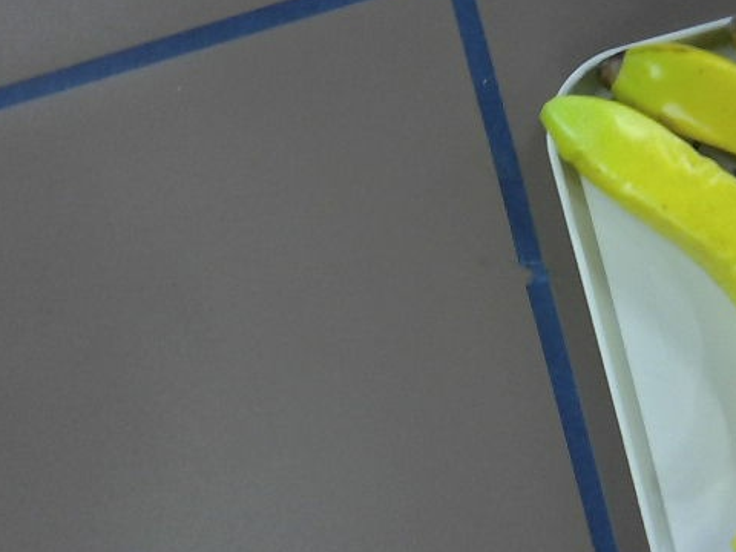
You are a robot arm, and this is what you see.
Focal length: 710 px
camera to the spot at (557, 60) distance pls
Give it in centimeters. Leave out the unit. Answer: 29.1
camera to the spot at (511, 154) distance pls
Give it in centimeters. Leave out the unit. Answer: 29.8
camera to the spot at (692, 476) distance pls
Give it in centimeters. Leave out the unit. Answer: 29.6
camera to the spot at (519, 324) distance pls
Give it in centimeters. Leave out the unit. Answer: 30.4
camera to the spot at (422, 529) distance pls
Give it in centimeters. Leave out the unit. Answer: 32.0
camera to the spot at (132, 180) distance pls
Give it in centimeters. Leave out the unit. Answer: 32.5
